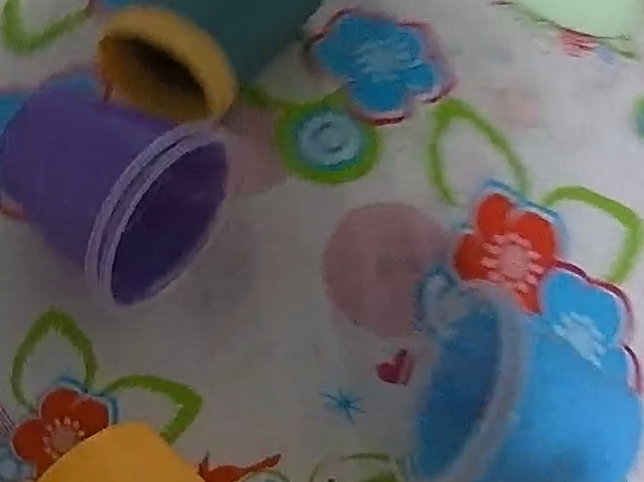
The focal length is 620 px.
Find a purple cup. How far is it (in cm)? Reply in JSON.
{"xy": [123, 188], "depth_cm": 18.7}
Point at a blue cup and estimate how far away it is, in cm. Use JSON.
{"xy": [515, 413], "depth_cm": 16.9}
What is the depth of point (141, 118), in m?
0.209
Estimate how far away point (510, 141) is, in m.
0.286
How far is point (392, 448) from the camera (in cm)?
23.3
